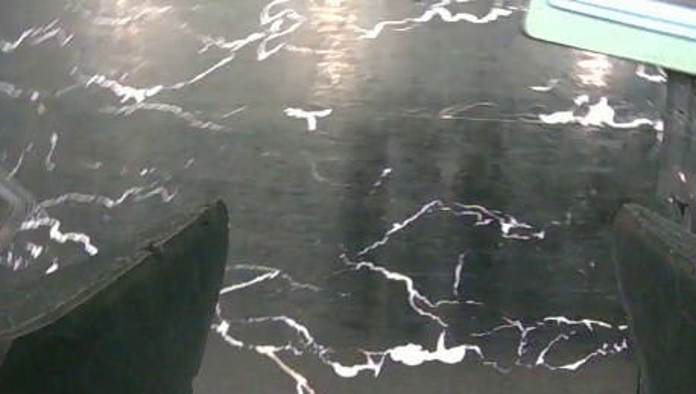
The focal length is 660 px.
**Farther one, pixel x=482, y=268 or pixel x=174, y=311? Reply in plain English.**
Pixel x=482, y=268 lies farther out.

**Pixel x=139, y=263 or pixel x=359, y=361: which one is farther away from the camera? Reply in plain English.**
Pixel x=359, y=361 is farther.

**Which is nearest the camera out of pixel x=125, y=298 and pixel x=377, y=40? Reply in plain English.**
Should be pixel x=125, y=298.

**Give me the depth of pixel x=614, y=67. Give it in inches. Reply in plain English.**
Roughly 9.0 inches.

